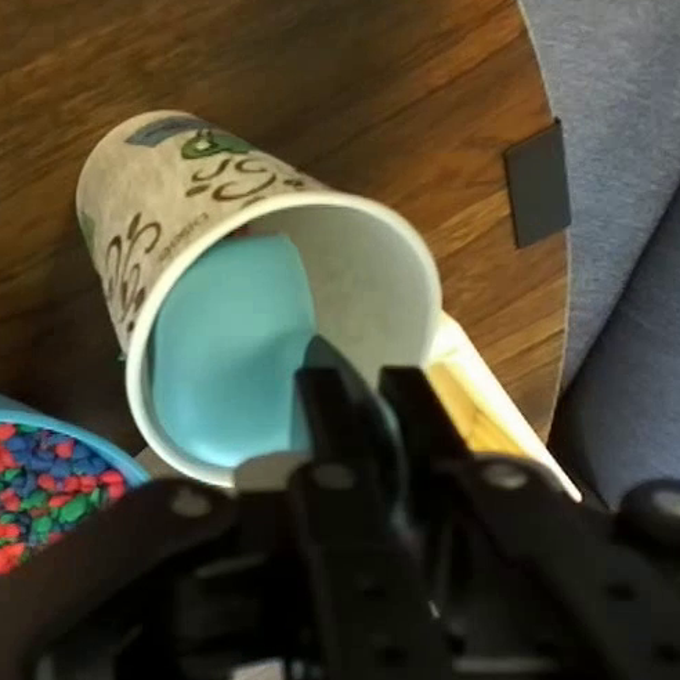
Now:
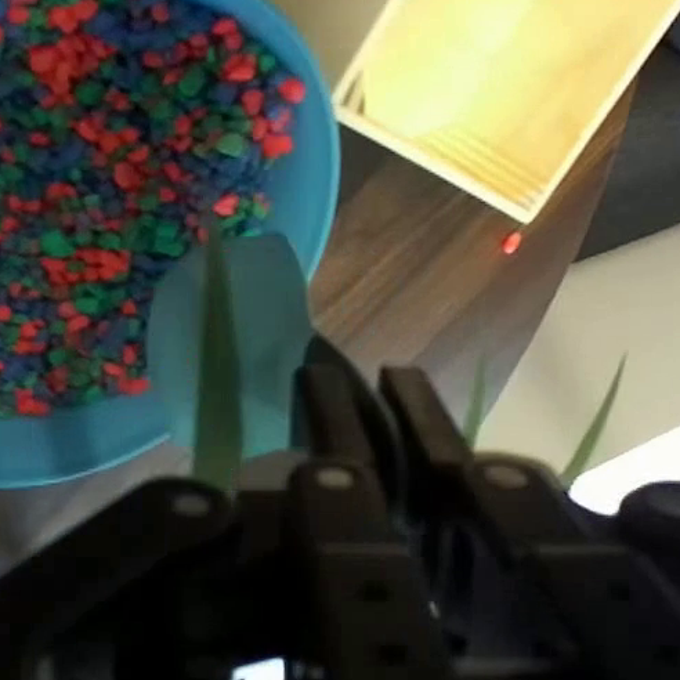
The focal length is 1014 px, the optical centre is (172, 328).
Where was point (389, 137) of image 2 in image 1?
hidden
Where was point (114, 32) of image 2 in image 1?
[22, 453]
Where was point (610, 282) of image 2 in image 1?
out of view
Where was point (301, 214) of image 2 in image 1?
hidden
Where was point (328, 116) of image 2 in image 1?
hidden
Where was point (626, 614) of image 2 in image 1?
on the gripper
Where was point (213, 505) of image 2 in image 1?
on the gripper
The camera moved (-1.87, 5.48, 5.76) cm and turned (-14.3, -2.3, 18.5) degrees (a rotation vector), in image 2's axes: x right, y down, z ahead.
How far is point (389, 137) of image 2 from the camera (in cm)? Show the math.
In image 1: hidden, so can't triangulate
Depth ≈ 33.5 cm
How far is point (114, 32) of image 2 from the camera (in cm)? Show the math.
In image 1: (22, 453)
Lens distortion: small
Without the rotation = (22, 453) rotated by (14.3, 2.3, -18.5) degrees = (70, 237)
Disparity in y = 237 − 32 = 205 px
Pixels from centre = 237 − 328 = -91 px
Depth = (focal length × move down − pixels from centre × move ahead) ÷ disparity = (1014 × 5.48 − (-91) × 5.76) ÷ 205 = (5556.72 − (-524.16)) ÷ 205 = 6080.88 ÷ 205 = 29.7 cm
